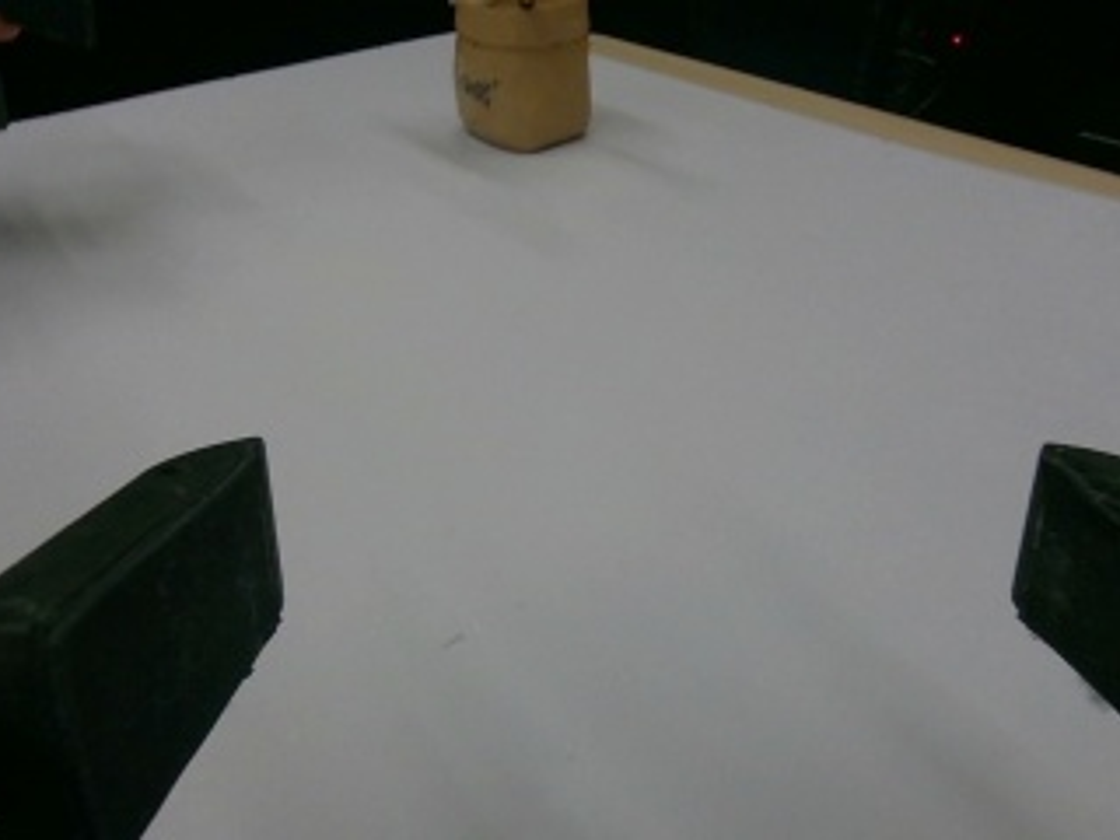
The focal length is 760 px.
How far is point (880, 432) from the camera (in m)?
0.246
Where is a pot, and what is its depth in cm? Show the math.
Position in the image: (523, 71)
Edge pixels: (456, 77), (589, 77)
Size in the image = 589 - 456 = 133 px
Real size: about 7.6 cm
Depth = focal length * real size / size in the image = 760 * 7.6 / 133 = 43.4 cm
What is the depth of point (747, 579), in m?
0.201
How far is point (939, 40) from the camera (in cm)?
173.9
